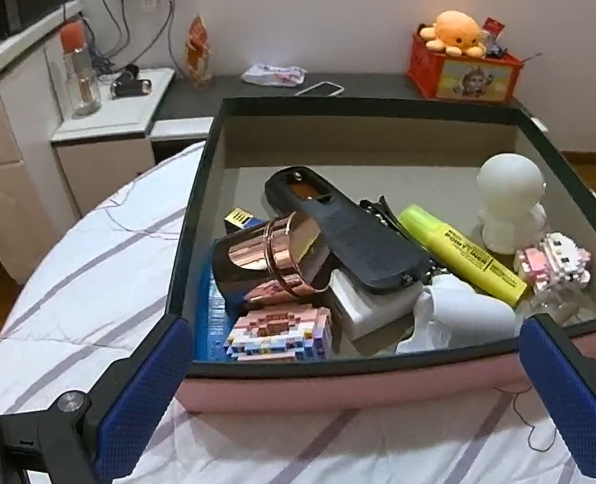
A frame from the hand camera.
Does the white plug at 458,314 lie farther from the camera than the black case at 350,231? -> no
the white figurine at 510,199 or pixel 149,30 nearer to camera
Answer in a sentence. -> Of the white figurine at 510,199 and pixel 149,30, the lower depth value goes to the white figurine at 510,199.
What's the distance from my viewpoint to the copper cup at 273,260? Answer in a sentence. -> The distance from the camera to the copper cup at 273,260 is 200mm.
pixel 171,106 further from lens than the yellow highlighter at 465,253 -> yes
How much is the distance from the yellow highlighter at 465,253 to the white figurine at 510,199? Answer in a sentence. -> Measured point to point, the yellow highlighter at 465,253 and the white figurine at 510,199 are 47mm apart.
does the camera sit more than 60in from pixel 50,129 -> no
